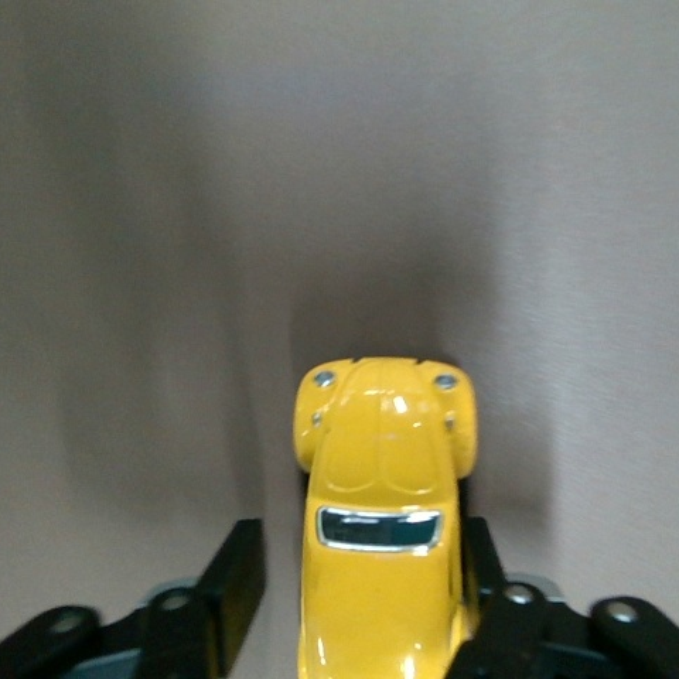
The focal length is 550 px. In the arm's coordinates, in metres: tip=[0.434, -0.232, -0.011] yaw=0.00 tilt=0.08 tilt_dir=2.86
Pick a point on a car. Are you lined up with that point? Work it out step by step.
Car: pixel (384, 531)
Spot straight below the gripper: (361, 541)
Offset right in the image ≈ 0.010 m
Offset up in the image ≈ 0.022 m
Image right, in the arm's axes = (cos(yaw), sin(yaw)) = (cos(0.00), sin(0.00)) = (1.000, 0.000)
Image up, in the arm's axes = (-sin(yaw), cos(yaw)) = (0.000, 1.000)
Move = offset right * image right + offset up * image up = 0.010 * (1.000, 0.000) + 0.022 * (0.000, 1.000) = (0.010, 0.022) m
New position = tip + move = (0.434, -0.232) + (0.010, 0.022) = (0.444, -0.210) m
Length of the move = sqrt(0.010^2 + 0.022^2) = 0.024 m
Lined up (within 0.02 m)? 0.024 >= 0.02, so no
